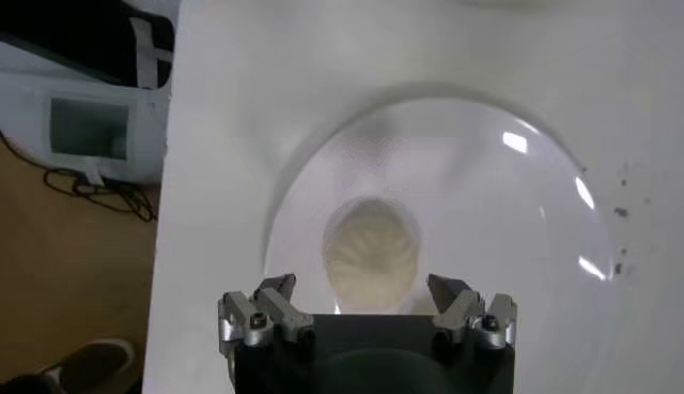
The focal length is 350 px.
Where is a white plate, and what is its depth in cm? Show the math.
Pixel: (447, 156)
Edges: (301, 171), (613, 291)
Size in the image = sqrt((613 - 301)^2 + (291 - 171)^2) = 334 px
True size ≈ 31.1 cm
Depth = focal length * true size / size in the image = 350 * 31.1 / 334 = 32.6 cm
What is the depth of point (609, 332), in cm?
33.2
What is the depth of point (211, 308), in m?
0.31
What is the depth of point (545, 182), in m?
0.32
